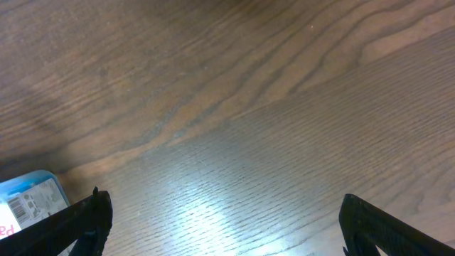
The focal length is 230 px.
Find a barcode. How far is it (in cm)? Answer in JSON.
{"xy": [15, 205], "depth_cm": 20.5}
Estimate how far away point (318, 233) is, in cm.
26.4
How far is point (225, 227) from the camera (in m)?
0.265
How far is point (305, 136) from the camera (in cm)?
24.9
